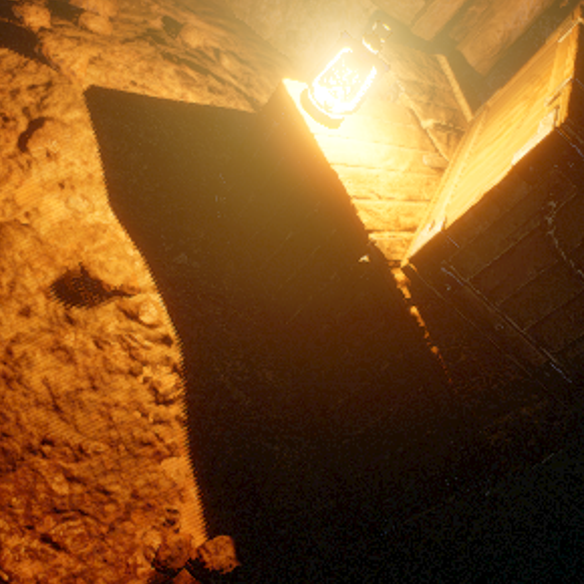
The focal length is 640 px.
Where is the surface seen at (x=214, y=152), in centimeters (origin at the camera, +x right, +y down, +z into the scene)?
(-45, -84, 392)

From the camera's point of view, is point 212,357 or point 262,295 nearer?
point 212,357

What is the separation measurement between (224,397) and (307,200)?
0.99m

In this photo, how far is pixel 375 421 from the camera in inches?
111

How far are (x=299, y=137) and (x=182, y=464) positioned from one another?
5.12 ft

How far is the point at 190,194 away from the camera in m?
3.69

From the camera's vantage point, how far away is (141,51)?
405cm

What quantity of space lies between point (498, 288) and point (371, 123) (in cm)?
121

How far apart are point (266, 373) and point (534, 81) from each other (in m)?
2.06

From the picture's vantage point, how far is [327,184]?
292 centimetres

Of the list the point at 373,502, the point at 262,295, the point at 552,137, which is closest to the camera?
the point at 552,137

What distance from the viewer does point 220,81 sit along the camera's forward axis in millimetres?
4363

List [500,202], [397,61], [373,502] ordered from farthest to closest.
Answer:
1. [397,61]
2. [373,502]
3. [500,202]

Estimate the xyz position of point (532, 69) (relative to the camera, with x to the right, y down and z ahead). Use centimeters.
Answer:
(141, -129, 368)

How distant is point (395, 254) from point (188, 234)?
106cm

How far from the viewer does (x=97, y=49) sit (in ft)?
12.5

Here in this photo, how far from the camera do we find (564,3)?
468 centimetres

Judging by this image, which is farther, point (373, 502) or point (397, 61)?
point (397, 61)

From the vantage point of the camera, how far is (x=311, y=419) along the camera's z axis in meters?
3.11

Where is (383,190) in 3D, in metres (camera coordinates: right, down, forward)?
(0.44, -0.48, 3.00)

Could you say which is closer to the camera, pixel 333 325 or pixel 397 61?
pixel 333 325

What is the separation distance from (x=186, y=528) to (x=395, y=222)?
1.58 metres

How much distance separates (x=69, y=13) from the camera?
413 cm
